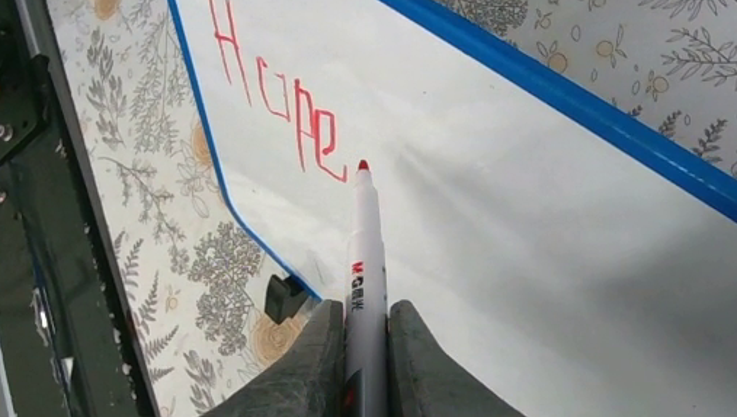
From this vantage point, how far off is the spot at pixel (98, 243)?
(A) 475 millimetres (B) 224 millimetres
A
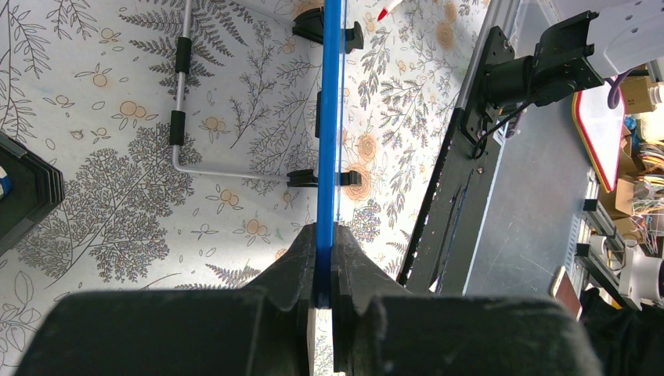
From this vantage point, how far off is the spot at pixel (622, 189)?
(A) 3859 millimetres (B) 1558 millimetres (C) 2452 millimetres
C
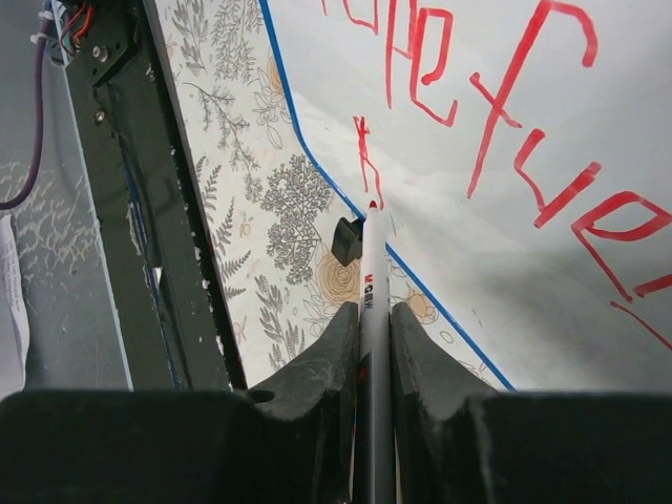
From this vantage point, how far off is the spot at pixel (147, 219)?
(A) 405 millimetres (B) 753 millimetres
A
